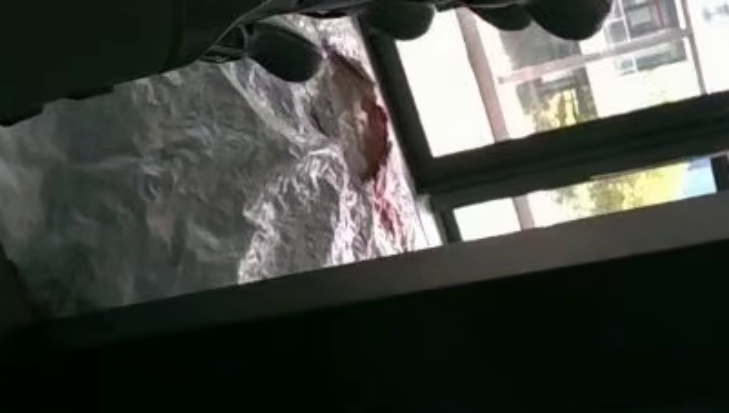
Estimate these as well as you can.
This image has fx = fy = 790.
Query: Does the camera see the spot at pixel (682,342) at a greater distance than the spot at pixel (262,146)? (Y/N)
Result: N
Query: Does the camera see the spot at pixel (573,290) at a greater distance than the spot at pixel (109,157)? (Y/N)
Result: N
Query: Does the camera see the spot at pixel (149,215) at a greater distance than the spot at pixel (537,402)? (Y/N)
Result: Y
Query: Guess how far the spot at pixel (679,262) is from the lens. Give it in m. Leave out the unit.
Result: 0.217
